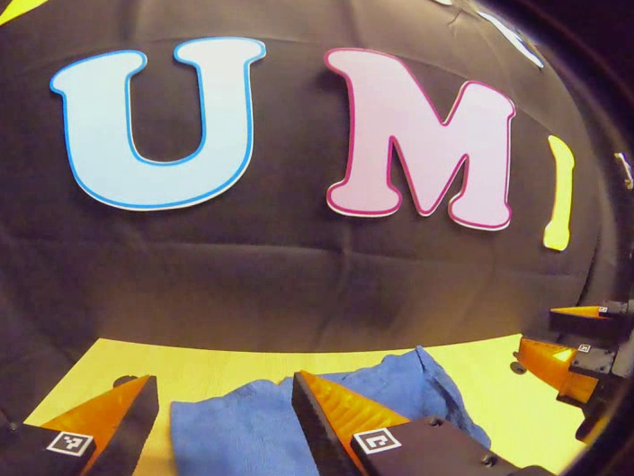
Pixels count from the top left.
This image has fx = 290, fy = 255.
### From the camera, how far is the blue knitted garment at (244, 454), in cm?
27.8 centimetres

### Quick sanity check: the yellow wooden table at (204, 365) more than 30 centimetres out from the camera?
yes

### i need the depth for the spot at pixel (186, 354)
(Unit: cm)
47.3 centimetres

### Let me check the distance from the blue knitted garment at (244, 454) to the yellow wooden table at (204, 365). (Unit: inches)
8.9 inches

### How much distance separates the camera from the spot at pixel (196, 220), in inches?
14.5 inches

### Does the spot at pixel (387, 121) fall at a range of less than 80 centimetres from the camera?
yes

